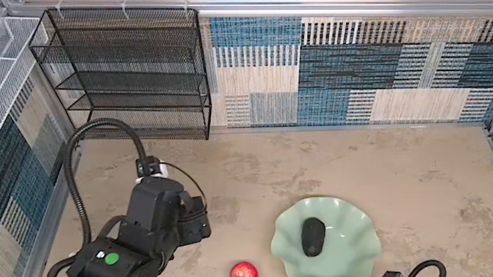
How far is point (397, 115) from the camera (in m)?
1.257
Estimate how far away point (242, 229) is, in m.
1.032
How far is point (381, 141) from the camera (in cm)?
121.4
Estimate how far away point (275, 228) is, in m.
0.962
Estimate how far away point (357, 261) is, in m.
0.957
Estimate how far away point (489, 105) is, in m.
1.232
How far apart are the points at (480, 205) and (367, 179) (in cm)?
27.5
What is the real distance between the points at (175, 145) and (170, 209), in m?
0.663
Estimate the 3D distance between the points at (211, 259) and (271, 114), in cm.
46.1
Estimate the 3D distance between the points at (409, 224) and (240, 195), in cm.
40.8
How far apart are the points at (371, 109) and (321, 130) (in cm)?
15.3
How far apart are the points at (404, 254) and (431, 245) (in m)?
0.071
